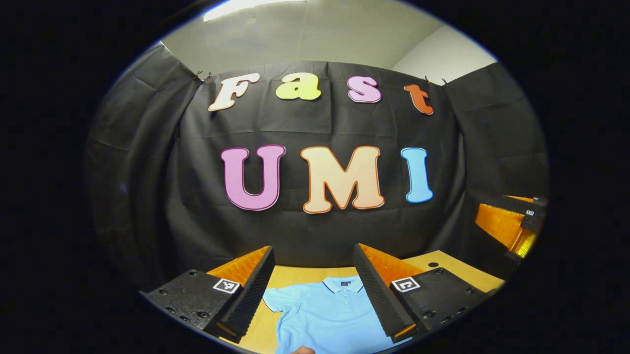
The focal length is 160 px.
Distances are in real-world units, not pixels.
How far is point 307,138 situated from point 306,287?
0.662m

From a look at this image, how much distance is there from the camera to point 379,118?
65.4 centimetres

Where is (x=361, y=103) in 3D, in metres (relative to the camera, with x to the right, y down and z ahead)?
(0.224, -0.418, 0.661)

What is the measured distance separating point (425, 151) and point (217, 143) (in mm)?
1010

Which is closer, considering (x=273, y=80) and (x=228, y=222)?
(x=228, y=222)

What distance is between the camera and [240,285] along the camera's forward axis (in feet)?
0.204

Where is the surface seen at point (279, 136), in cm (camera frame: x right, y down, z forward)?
(-15.5, -20.5, 64.4)

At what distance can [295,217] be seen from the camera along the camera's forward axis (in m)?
0.599

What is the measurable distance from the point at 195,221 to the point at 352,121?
938mm

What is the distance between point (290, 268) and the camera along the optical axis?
0.576 m

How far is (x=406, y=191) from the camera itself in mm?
596

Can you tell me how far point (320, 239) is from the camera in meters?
0.594

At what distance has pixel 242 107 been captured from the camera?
67.2 centimetres

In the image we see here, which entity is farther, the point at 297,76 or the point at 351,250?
the point at 297,76

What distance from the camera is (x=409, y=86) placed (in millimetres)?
676

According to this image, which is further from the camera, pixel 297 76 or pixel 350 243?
pixel 297 76

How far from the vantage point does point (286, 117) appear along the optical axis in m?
0.659

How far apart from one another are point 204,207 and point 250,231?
270mm

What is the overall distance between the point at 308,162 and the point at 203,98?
87.7 cm

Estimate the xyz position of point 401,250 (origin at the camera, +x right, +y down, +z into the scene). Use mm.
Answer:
(389, 369, 561)

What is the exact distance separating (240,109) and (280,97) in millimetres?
218
